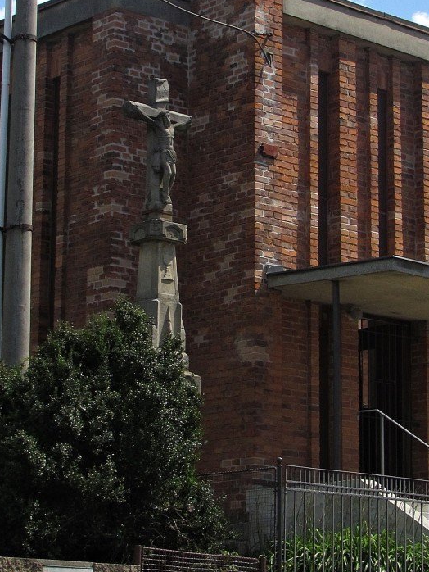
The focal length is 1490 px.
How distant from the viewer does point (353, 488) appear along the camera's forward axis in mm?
17083

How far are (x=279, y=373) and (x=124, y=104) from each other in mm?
4432

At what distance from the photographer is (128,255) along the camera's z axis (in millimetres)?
21007

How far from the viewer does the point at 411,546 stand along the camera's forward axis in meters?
16.8

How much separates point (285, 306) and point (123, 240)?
248cm

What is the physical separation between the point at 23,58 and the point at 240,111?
23.4 ft

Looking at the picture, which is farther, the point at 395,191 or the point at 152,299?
the point at 395,191

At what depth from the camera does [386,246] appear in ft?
72.9

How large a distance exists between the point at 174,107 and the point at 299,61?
1.94 m

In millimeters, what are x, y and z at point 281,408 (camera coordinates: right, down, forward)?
(898, 1642, 20114)

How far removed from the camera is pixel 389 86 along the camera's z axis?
22.8m

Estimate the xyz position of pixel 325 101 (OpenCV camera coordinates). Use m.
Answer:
(1.65, -2.74, 22.03)

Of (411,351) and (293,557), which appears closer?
(293,557)

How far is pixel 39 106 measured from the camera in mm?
22709

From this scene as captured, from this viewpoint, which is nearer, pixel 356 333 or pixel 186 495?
pixel 186 495

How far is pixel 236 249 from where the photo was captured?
2045 cm

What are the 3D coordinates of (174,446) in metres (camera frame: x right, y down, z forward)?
(-0.39, 1.59, 14.94)

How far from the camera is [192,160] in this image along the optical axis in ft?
70.1

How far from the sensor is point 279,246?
67.6 ft

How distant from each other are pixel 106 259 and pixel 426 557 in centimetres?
652

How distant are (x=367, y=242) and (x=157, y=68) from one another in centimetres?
399
